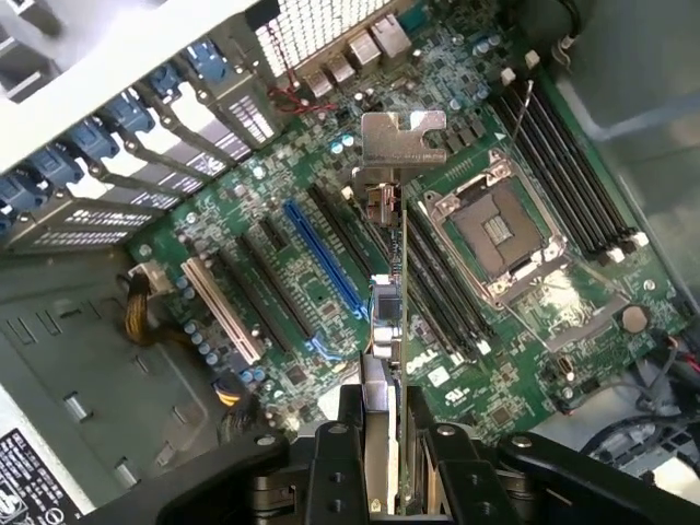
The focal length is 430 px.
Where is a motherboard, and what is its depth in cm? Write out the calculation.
Location: (540, 290)
Endpoints: (248, 389), (586, 141)
Size in the image = √((586 − 248)² + (389 − 141)²) = 419 px
Real size ≈ 30.2 cm
Distance from the camera = focal length × real size / size in the image = 430 × 30.2 / 419 = 31.0 cm
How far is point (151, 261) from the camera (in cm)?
30.6
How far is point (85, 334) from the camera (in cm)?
23.0
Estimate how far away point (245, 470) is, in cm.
9.1
